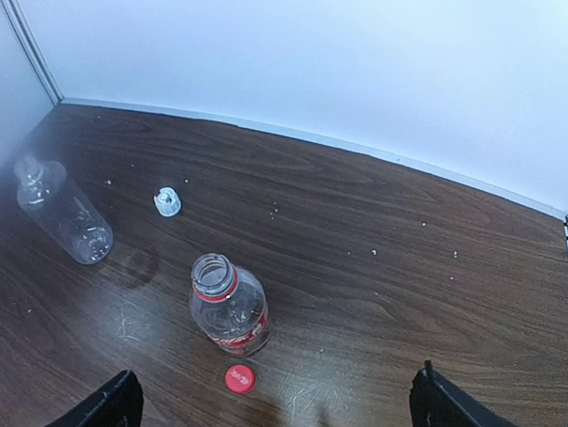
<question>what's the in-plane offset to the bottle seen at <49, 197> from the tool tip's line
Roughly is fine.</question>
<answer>24 centimeters left, 0 centimeters up.</answer>
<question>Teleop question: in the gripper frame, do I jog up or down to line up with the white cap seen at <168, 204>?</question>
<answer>Down.</answer>
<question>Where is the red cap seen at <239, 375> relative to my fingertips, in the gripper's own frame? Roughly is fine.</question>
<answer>3 centimeters left, 17 centimeters down, 15 centimeters forward.</answer>
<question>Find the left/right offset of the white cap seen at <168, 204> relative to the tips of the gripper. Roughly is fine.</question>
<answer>14 centimeters left.</answer>
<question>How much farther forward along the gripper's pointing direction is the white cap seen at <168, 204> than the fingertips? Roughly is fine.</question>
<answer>32 centimeters.</answer>
